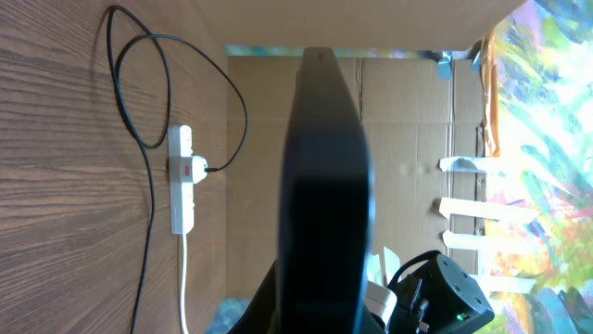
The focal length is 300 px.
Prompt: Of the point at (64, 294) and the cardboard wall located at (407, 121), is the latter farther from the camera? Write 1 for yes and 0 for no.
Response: 1

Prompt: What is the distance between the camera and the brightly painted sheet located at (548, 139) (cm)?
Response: 98.6 centimetres.

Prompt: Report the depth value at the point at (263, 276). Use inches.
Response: 39.6 inches.

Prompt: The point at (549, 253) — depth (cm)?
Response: 100.4 centimetres.

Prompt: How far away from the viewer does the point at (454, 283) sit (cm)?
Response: 26.5 centimetres.

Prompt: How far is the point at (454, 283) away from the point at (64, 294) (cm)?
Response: 38.3 centimetres.

